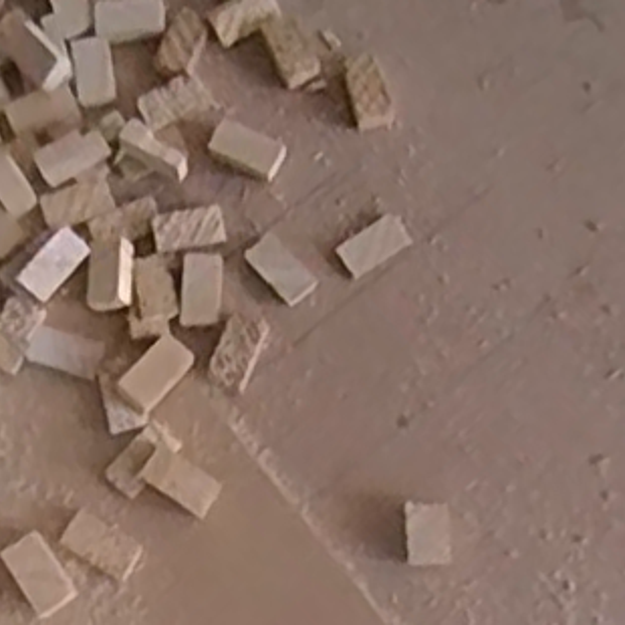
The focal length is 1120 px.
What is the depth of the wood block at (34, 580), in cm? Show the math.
Endpoints: (17, 541), (61, 608)
Real size: about 2.7 cm
Size in pixels = sqrt((61 - 17)^2 + (608 - 541)^2) = 80 px
Depth = focal length * real size / size in pixels = 1120 * 2.7 / 80 = 37.8 cm
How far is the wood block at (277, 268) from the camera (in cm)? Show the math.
Endpoints: (255, 242), (306, 297)
Real size: about 2.7 cm
Size in pixels = sqrt((306 - 255)^2 + (297 - 242)^2) = 75 px
Depth = focal length * real size / size in pixels = 1120 * 2.7 / 75 = 40.3 cm
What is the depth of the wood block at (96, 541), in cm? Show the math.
Endpoints: (67, 524), (136, 566)
Real size: about 2.8 cm
Size in pixels = sqrt((136 - 67)^2 + (566 - 524)^2) = 81 px
Depth = focal length * real size / size in pixels = 1120 * 2.8 / 81 = 38.7 cm
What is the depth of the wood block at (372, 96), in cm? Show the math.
Endpoints: (359, 53), (378, 128)
Real size: about 2.9 cm
Size in pixels = sqrt((378 - 359)^2 + (128 - 53)^2) = 77 px
Depth = focal length * real size / size in pixels = 1120 * 2.9 / 77 = 42.2 cm
